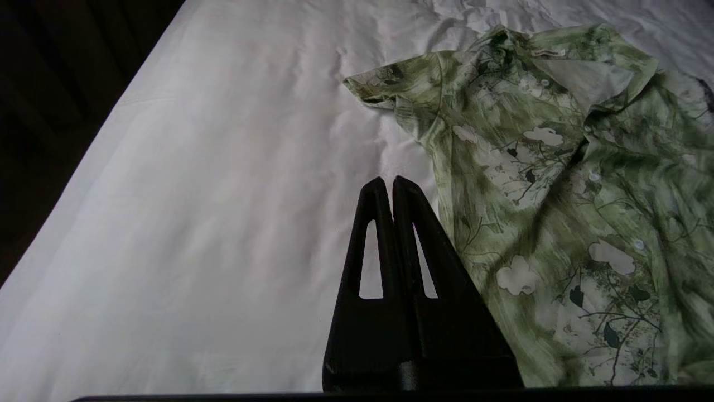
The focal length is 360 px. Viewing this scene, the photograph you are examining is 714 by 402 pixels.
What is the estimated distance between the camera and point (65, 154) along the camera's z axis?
1243mm

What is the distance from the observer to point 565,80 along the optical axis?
2.113ft

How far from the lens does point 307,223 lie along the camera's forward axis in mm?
386

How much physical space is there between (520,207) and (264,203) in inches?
11.71

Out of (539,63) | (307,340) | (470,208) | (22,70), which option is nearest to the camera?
(307,340)

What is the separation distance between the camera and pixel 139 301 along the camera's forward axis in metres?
0.310

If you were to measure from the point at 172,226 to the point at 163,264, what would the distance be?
0.136 feet

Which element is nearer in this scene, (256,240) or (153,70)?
(256,240)

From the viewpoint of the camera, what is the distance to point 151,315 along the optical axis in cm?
30.4

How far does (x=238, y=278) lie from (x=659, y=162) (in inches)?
21.86

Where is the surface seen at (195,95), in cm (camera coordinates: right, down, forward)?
(-21.6, -14.4, 47.5)

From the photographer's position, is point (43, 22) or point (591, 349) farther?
point (43, 22)

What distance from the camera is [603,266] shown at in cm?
39.9

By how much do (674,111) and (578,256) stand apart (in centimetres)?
36.4

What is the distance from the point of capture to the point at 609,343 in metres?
0.352

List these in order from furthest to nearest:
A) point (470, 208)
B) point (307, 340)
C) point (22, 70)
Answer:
point (22, 70) → point (470, 208) → point (307, 340)

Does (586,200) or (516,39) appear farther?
(516,39)

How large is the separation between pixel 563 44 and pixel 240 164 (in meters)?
0.642

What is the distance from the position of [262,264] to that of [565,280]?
0.315m

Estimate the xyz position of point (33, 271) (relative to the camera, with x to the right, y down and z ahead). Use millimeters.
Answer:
(-294, 60, 322)

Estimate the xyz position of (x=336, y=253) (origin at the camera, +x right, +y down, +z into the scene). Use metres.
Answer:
(-0.024, 0.050, 0.373)

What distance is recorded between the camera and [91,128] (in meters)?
1.359

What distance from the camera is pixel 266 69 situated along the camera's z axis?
543 mm
